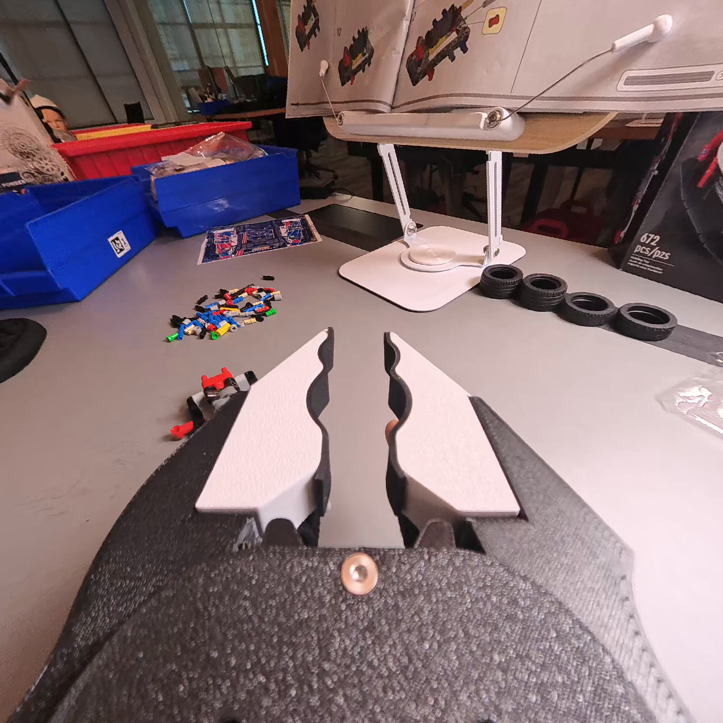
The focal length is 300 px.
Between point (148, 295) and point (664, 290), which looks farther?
point (148, 295)

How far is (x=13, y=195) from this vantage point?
522 millimetres

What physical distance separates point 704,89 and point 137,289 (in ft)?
1.883

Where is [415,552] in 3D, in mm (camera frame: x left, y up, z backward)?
(-9, -33, -52)

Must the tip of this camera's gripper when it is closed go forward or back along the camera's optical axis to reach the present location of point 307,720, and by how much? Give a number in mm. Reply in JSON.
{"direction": "back", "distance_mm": 116}

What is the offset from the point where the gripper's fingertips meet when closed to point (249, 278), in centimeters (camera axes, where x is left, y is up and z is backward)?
(15.9, 10.4, -27.8)

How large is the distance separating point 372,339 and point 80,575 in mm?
258

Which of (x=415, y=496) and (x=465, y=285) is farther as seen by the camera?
(x=465, y=285)

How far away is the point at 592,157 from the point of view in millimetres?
1292

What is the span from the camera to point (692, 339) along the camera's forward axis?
266 millimetres

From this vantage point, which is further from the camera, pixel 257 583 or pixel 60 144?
pixel 60 144

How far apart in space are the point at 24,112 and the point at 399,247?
3.997 ft

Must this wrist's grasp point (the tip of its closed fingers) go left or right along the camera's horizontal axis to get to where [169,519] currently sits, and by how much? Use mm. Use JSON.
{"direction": "left", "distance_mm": 38}

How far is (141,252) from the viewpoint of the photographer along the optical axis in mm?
545

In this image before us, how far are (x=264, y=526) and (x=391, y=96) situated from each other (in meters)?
0.374

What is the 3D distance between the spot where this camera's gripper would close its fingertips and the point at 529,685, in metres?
0.128

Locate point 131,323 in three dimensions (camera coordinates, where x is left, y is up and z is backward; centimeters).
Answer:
(27.6, 4.6, -36.5)

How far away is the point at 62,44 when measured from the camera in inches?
194.39

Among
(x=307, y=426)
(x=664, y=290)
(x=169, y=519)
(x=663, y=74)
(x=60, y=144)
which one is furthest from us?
(x=60, y=144)

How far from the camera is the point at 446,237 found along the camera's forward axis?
0.467m

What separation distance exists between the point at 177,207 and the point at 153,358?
0.374 m

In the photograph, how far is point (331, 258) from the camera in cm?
45.7

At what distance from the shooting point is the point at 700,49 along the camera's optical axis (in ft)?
0.539

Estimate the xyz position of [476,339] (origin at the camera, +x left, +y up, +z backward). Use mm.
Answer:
(-110, 21, -290)

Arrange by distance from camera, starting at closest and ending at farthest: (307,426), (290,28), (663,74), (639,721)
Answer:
(639,721)
(307,426)
(663,74)
(290,28)

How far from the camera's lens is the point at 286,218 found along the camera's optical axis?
0.618 meters

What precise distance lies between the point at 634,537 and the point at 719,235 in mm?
312
